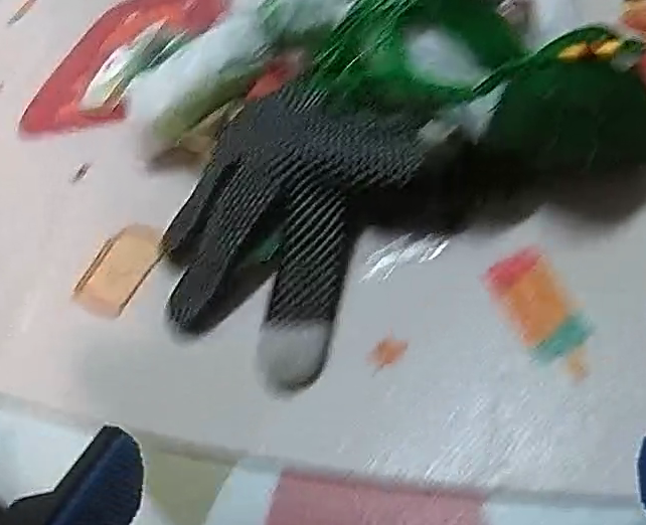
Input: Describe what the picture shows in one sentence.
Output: A dark ribbed glove with a pale fingertip lies beside a pile of green and white items on a light surface printed with small colourful pictures, including an ice lolly.
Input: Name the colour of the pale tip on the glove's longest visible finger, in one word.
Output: Grey
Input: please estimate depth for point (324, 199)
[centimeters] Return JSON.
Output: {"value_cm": 23.9}
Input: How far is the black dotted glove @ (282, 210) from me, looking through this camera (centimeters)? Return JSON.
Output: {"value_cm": 24.2}
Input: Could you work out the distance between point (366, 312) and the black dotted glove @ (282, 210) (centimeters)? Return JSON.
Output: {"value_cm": 5.4}
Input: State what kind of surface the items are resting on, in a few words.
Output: A shiny, pale surface with colourful prints
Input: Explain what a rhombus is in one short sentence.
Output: A rhombus is a four-sided flat shape whose sides are all the same length.
